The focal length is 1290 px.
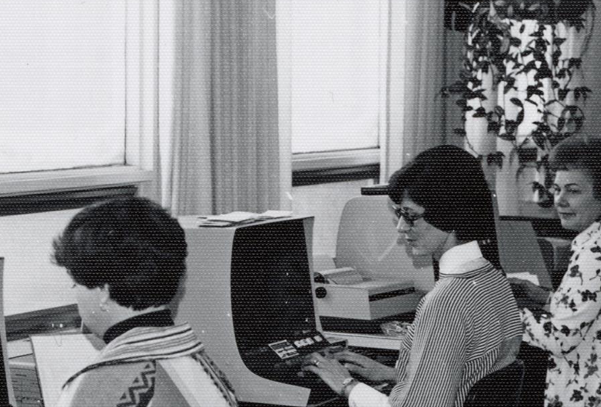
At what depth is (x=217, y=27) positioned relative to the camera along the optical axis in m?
4.44

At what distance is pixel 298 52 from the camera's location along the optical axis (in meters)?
5.35

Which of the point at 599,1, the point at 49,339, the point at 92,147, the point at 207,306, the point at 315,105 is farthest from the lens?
the point at 599,1

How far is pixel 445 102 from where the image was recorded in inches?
242

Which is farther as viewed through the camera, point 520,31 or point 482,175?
point 520,31

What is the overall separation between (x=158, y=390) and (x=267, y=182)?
2.66m

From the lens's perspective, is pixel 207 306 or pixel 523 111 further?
pixel 523 111

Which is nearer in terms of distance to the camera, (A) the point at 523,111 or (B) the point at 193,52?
(B) the point at 193,52

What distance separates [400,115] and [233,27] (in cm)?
144

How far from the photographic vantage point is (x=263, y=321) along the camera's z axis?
3453mm

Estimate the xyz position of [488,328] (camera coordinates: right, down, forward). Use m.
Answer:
(0.41, 0.27, 2.84)

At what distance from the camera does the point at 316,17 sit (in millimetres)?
5413

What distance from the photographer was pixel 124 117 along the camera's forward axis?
4.38m

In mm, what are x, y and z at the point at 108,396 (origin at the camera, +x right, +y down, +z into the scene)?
(-309, 310, 2081)

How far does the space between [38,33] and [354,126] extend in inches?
81.8

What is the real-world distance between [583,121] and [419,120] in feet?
5.14

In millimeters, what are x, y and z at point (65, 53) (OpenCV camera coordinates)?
(-761, -486, 4170)

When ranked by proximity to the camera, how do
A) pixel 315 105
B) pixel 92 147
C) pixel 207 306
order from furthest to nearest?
pixel 315 105, pixel 92 147, pixel 207 306

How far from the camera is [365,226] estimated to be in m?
4.55

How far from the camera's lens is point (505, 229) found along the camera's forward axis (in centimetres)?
540

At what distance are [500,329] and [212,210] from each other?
180cm

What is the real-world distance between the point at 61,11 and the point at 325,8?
1.61 metres

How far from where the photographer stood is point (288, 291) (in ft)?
11.7
